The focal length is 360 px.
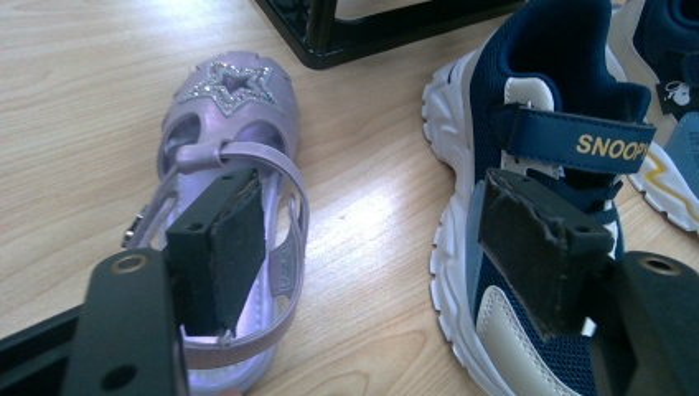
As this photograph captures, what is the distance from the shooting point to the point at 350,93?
9.88 inches

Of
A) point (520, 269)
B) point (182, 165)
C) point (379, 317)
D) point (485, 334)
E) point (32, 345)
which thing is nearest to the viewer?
point (32, 345)

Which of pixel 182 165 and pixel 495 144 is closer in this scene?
pixel 182 165

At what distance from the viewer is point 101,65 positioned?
0.719ft

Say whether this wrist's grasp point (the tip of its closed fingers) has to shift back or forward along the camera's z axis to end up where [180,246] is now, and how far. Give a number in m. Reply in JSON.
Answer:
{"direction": "back", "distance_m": 0.036}

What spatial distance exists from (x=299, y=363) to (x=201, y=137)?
0.360 feet

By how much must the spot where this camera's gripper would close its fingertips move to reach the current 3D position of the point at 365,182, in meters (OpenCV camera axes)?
(0.005, -0.005, 0.111)

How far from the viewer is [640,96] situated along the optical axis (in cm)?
15.5

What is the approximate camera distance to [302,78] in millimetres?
248

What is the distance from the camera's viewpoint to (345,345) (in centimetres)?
17.3

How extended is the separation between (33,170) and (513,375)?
24.8cm

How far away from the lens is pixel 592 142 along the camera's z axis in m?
0.14

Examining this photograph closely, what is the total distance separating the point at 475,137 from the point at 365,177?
0.225 ft

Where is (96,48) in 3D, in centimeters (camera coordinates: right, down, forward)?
(-16.0, -9.5, 22.5)

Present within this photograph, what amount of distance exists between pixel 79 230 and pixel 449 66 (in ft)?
0.77

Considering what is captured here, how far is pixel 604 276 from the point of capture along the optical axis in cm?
7.1

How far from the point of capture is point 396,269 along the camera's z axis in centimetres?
19.6

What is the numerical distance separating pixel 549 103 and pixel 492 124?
0.03 meters

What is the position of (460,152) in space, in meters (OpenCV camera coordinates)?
(0.067, -0.027, 0.213)

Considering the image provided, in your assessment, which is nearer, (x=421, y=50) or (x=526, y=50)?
(x=526, y=50)

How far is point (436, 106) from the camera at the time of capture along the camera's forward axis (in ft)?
0.78

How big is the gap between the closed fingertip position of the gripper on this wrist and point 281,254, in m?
0.07

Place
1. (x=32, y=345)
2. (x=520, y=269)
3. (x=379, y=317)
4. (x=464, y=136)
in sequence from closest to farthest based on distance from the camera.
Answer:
(x=32, y=345) < (x=520, y=269) < (x=379, y=317) < (x=464, y=136)

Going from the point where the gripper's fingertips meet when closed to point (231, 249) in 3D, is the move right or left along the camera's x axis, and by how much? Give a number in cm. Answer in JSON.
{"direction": "left", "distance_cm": 3.2}

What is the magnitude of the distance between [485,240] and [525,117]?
6.9 cm

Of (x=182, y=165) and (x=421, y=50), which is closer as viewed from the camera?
(x=182, y=165)

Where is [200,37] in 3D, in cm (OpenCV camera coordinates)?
(-10.3, -11.2, 24.7)
